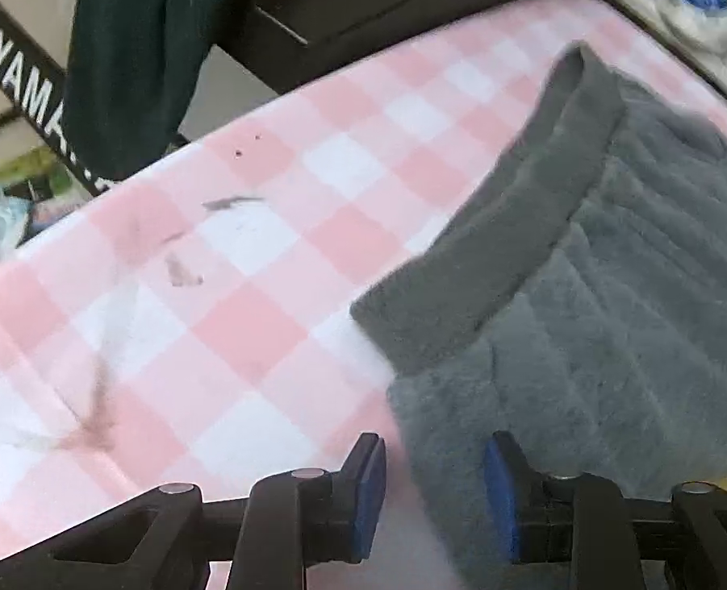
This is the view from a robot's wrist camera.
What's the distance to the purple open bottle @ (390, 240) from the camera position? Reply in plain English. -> I can't find the purple open bottle in this picture.
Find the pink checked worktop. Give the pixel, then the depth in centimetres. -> (179, 311), 17.2 cm
